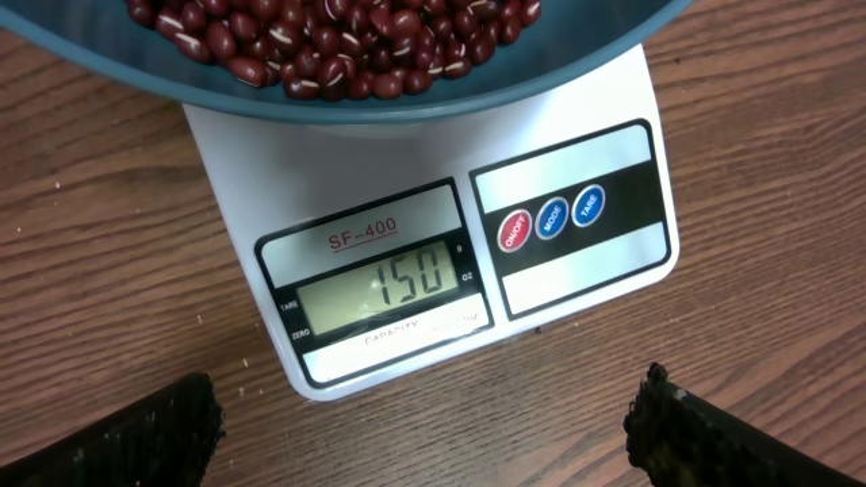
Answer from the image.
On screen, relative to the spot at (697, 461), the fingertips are higher.
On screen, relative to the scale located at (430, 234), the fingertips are lower.
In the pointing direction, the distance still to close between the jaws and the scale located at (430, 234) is 2.5 in.
